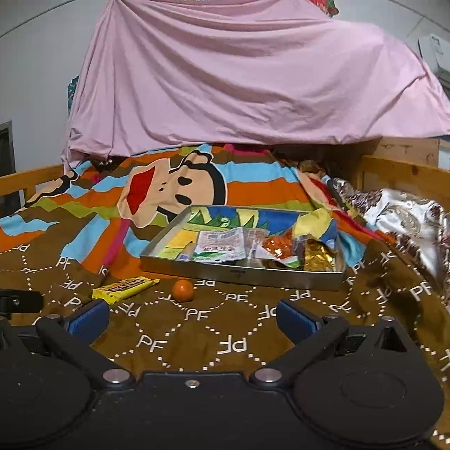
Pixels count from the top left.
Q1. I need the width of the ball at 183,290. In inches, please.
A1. 1.3 inches

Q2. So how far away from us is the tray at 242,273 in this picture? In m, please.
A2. 0.394 meters

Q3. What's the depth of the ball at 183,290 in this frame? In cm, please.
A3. 36.9 centimeters

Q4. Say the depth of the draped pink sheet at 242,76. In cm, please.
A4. 75.1 centimeters

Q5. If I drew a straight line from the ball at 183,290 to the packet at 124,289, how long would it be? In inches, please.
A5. 3.4 inches

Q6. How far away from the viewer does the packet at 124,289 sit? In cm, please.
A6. 36.9 centimeters

